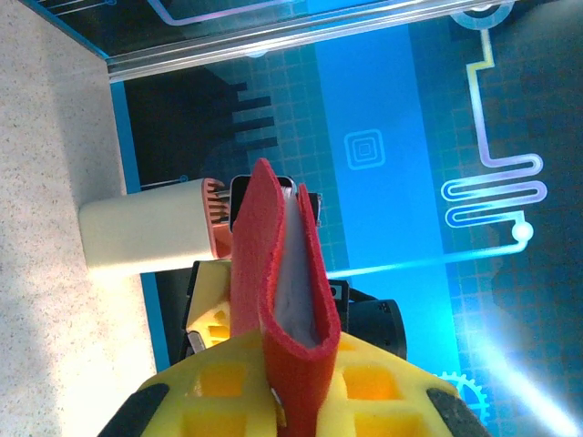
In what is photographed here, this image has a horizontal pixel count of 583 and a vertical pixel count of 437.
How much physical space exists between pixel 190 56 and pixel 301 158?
0.305 metres

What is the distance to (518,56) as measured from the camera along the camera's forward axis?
0.686 metres

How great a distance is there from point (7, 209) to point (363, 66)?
639mm

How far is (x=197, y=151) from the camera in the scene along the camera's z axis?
0.751 m

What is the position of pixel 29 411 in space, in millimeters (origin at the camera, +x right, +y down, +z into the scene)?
(-297, 220, 399)

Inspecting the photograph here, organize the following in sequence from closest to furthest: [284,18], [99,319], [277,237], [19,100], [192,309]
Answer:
[277,237] → [192,309] → [19,100] → [99,319] → [284,18]

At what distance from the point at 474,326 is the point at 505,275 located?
11.9 centimetres

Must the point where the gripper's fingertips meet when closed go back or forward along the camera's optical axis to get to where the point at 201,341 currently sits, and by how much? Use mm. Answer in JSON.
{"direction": "forward", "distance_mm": 67}

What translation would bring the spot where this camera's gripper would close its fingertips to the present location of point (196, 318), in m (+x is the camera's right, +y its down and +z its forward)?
(-0.042, 0.009, 0.060)

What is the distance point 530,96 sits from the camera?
0.686m

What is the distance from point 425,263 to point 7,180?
2.269 feet

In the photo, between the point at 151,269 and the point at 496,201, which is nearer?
the point at 151,269

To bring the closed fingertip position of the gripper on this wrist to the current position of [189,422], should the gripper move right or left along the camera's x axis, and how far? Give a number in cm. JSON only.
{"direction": "left", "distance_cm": 1.8}

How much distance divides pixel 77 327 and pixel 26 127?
279mm

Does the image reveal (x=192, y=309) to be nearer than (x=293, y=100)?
Yes

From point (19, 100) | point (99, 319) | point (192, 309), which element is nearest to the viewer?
point (192, 309)

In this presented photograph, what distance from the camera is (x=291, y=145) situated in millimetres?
734

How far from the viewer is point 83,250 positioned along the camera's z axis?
1.746 ft

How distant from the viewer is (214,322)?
0.155 m

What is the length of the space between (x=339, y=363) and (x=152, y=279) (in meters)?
0.750

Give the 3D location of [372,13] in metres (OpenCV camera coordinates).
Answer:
(0.158, -0.402, 0.690)

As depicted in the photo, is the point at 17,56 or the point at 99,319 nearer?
the point at 17,56

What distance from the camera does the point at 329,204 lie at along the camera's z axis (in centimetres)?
73.0

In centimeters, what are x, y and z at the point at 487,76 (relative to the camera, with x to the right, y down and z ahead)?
(38.7, -27.8, 69.3)

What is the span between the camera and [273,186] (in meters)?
0.104

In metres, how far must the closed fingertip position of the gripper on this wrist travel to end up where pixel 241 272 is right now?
0.042

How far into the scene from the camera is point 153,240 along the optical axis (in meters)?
0.523
